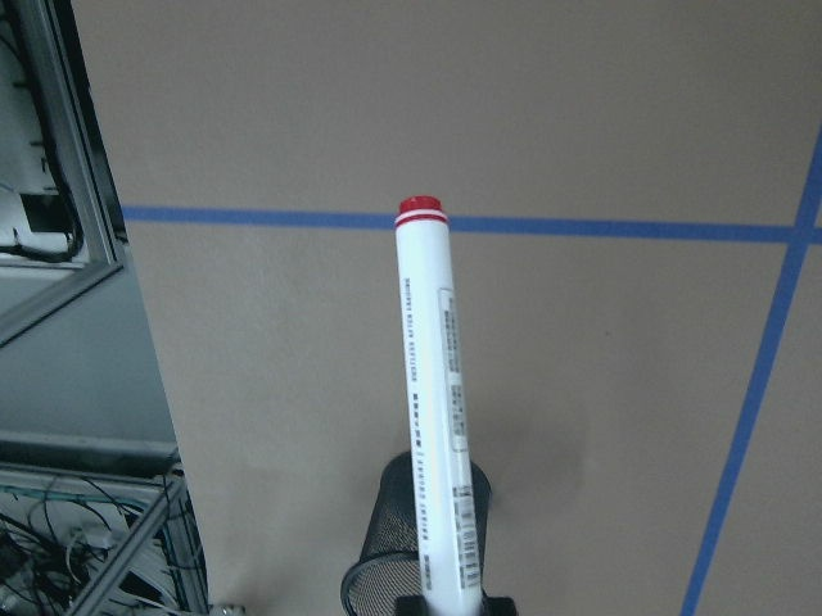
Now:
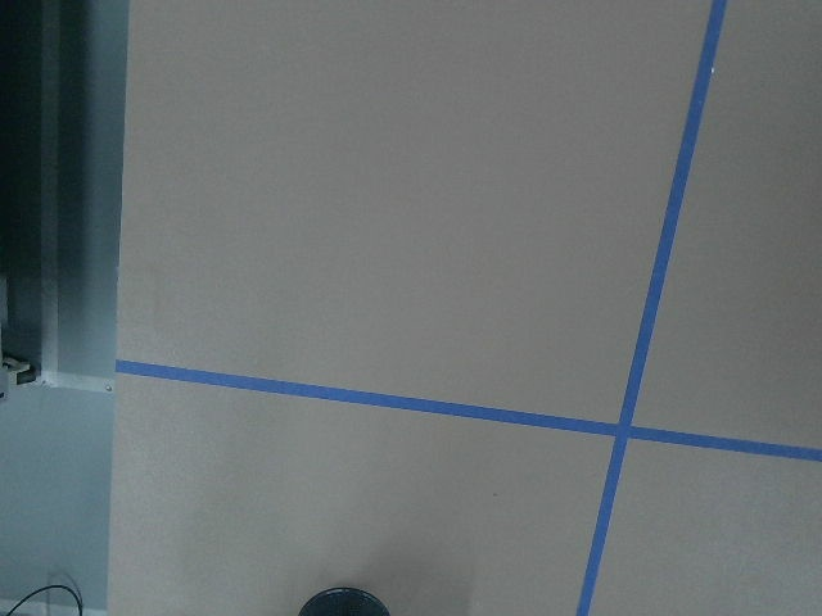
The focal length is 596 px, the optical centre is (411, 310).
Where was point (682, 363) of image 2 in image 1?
out of view
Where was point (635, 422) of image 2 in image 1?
[819, 223]
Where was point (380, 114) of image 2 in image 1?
out of view
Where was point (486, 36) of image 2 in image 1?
out of view
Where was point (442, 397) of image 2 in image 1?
[526, 211]
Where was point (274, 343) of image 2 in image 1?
[294, 161]
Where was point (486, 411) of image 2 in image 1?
[589, 224]
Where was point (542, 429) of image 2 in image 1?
[674, 242]
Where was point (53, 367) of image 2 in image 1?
hidden
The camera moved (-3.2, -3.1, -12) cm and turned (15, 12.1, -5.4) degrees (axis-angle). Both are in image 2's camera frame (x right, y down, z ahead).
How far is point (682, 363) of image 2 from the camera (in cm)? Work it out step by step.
Match in image 1: out of view, so can't triangulate
Depth by eye ≈ 46.2 cm
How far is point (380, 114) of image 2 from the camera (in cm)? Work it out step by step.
Match in image 1: out of view, so can't triangulate
Depth by eye ≈ 42.2 cm
